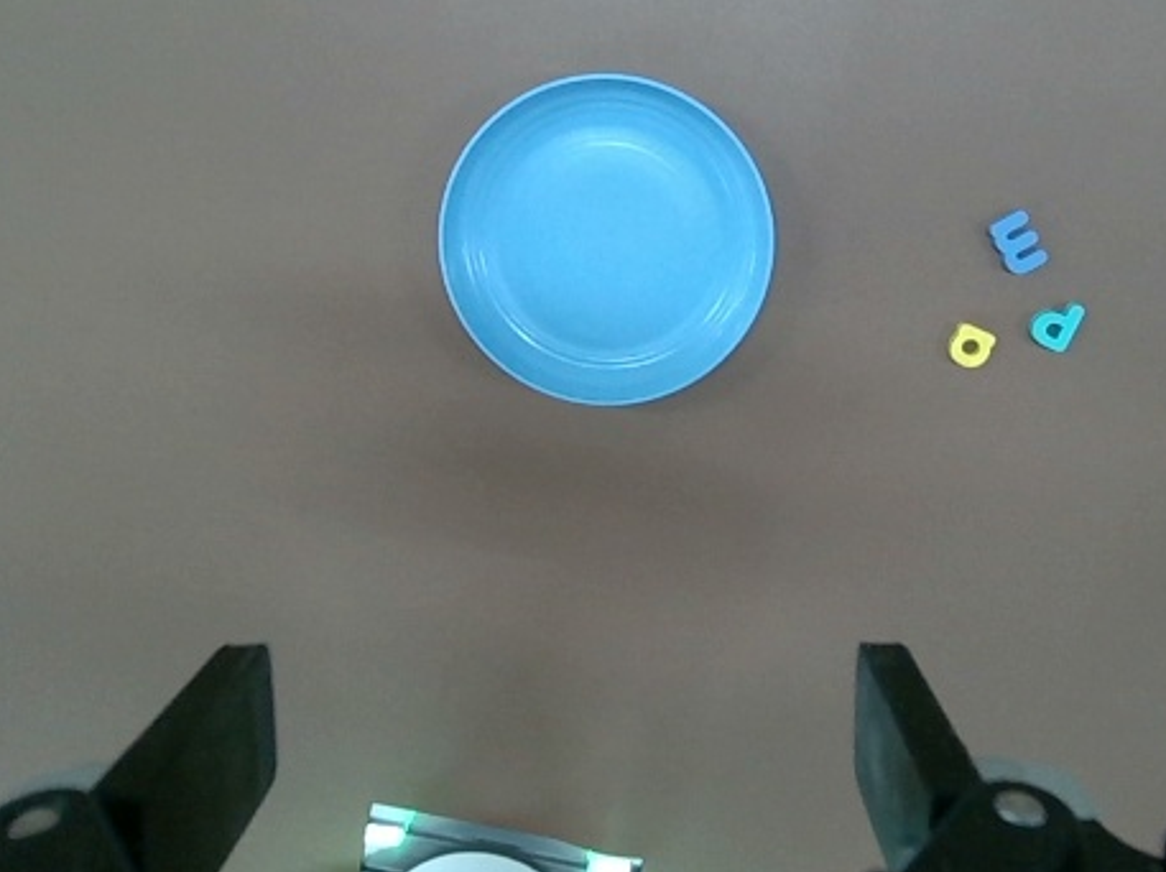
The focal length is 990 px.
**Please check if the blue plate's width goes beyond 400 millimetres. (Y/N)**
N

